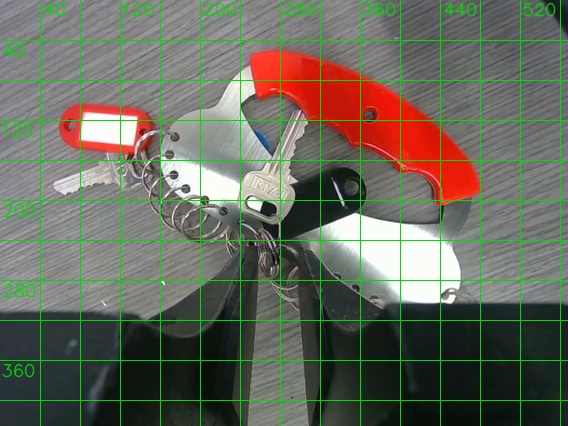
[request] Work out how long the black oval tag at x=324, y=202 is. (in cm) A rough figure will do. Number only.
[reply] 4
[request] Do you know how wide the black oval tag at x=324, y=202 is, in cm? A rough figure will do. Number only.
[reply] 2
